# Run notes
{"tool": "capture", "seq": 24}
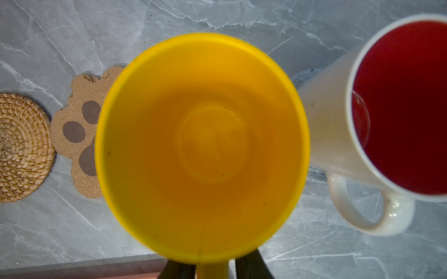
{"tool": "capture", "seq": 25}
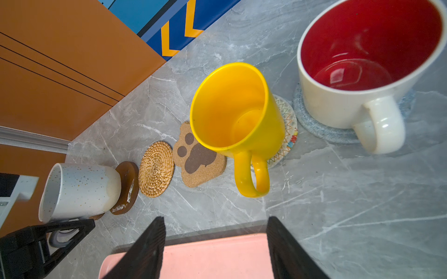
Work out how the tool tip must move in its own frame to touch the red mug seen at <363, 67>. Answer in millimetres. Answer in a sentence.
The fingertips need to go 157 millimetres to the right, 72 millimetres up and 116 millimetres forward.

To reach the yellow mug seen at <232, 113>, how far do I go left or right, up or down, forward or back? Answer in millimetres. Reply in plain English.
Should be 22 millimetres to the right, 16 millimetres up and 140 millimetres forward.

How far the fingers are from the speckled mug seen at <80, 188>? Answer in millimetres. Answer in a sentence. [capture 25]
It measures 287 millimetres.

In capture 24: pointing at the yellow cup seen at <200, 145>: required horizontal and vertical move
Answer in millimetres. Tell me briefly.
About 14 millimetres to the left and 16 millimetres up.

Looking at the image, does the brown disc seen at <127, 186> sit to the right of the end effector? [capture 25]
No

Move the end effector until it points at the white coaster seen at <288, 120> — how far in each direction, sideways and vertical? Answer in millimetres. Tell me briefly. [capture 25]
95 millimetres to the right and 10 millimetres up, roughly.

